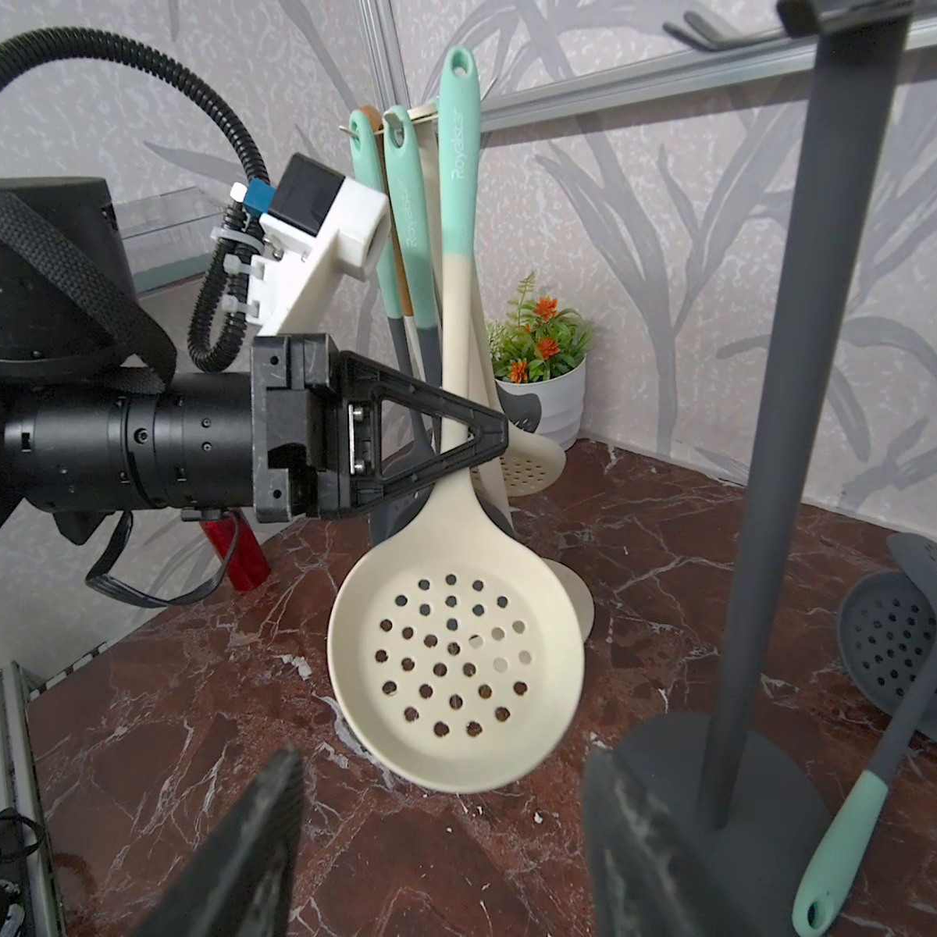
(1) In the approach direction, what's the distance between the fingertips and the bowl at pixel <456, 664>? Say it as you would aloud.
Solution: Ten centimetres
